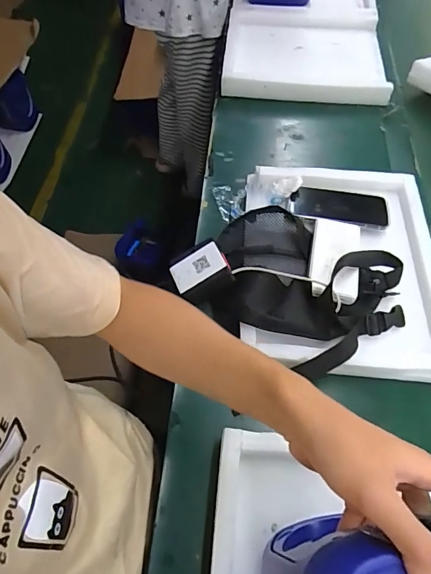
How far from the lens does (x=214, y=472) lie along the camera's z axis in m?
0.522

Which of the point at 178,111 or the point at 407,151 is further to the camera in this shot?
the point at 178,111

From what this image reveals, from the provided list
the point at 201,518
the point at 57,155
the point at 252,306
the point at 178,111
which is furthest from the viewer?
the point at 57,155

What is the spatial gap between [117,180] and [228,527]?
1684 millimetres

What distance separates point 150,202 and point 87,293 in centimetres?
147.7

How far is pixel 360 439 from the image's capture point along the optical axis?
0.298 meters

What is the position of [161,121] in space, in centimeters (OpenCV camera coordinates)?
(-21.6, -65.9, 162.4)

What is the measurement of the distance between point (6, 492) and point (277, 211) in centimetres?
52.2

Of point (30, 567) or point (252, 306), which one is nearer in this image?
point (30, 567)

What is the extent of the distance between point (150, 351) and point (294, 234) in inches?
14.10

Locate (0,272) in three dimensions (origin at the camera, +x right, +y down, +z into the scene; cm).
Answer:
(-16.6, -1.1, 31.7)

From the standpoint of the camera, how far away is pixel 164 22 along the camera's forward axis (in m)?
1.073

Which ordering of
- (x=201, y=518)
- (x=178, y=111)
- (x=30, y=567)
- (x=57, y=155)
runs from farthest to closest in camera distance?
(x=57, y=155), (x=178, y=111), (x=201, y=518), (x=30, y=567)

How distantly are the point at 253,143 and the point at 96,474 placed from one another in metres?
0.646

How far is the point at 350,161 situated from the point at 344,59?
0.316 meters

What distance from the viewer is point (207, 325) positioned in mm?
401

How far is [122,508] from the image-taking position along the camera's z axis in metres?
0.504

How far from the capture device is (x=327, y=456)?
0.952ft

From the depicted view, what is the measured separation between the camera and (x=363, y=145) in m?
0.842

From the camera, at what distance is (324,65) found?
3.167 feet

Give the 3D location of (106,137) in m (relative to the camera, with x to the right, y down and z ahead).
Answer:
(-0.511, -0.698, 1.905)

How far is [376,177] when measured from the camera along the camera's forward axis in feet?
2.371

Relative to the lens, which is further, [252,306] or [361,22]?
[361,22]
